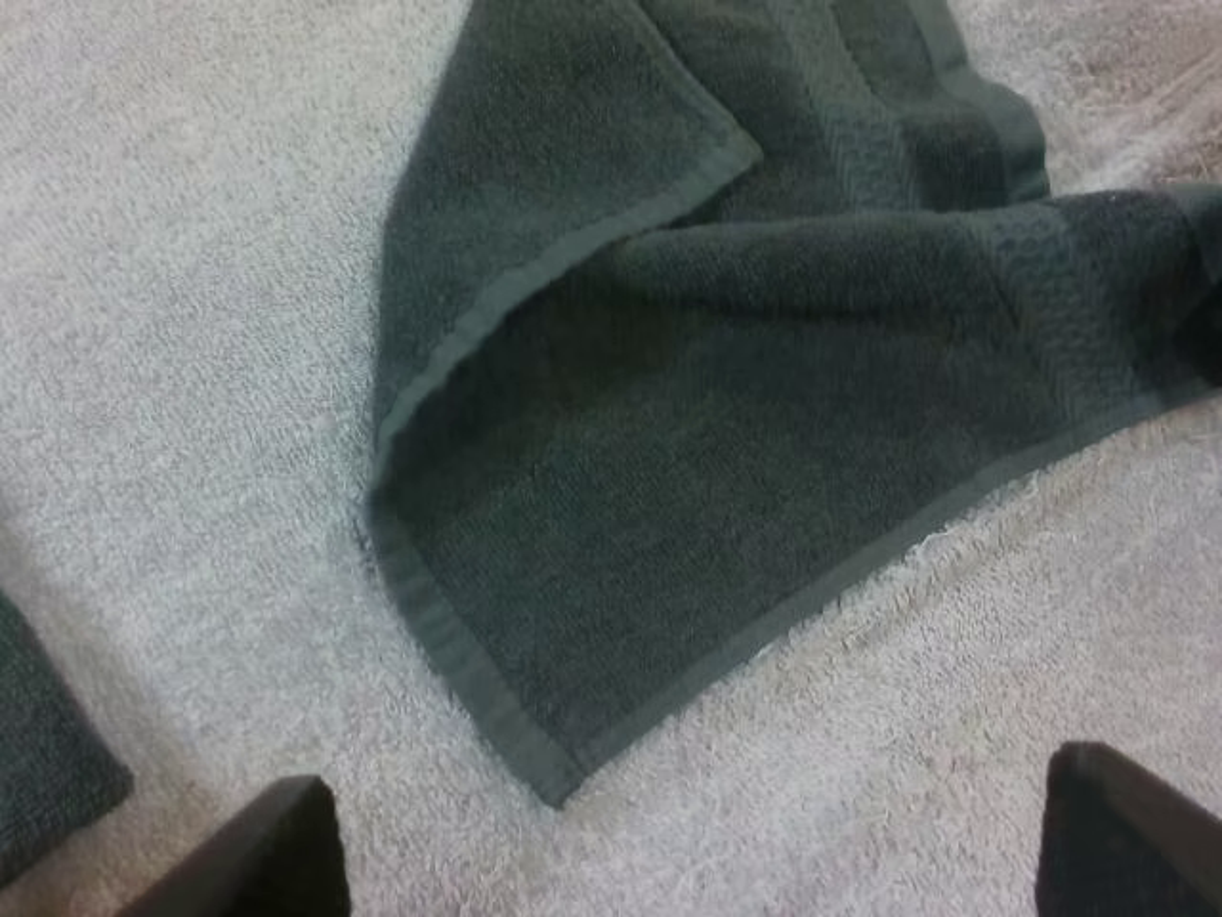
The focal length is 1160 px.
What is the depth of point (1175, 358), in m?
0.326
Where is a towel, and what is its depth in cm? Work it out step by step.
Location: (745, 297)
Endpoints: (372, 495), (1008, 92)
Size in the image = sqrt((1008 - 372)^2 + (495 - 92)^2) = 753 px
Real size: about 21.6 cm
Distance from the camera = focal length * real size / size in the image = 1160 * 21.6 / 753 = 33.3 cm
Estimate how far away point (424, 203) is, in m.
0.309
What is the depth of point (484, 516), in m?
0.299
